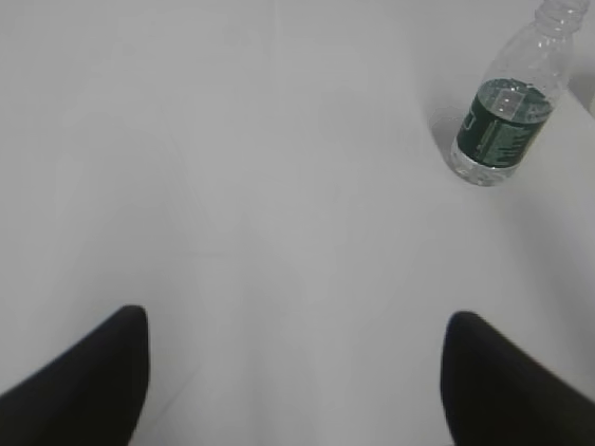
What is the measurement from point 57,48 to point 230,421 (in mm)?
428

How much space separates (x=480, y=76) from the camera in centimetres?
57.0

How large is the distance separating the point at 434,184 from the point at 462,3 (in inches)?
13.23

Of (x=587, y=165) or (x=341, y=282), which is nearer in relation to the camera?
(x=341, y=282)

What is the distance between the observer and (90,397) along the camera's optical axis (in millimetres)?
89

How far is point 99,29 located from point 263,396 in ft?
1.460

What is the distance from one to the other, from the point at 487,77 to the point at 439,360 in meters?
0.219

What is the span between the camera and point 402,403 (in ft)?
1.114

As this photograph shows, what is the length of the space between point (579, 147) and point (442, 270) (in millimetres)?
221

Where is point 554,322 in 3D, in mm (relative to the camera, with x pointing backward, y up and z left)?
(-386, -72, -186)

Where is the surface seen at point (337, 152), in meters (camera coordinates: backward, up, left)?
(-0.477, 0.065, -0.037)

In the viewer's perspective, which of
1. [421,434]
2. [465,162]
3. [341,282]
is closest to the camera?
[421,434]

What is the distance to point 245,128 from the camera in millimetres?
488

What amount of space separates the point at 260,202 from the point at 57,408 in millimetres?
356

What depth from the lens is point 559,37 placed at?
14.47 inches

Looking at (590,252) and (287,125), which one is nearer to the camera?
(590,252)

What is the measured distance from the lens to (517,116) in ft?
1.309

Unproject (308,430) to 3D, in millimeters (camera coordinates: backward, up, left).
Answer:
(-325, -126, -6)

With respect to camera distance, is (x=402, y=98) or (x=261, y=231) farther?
(x=402, y=98)

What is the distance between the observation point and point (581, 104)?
0.553 metres

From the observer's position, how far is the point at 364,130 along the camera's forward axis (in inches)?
19.68

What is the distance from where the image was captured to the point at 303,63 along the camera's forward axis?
55.8 centimetres

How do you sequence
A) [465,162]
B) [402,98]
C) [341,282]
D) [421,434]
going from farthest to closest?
[402,98], [465,162], [341,282], [421,434]
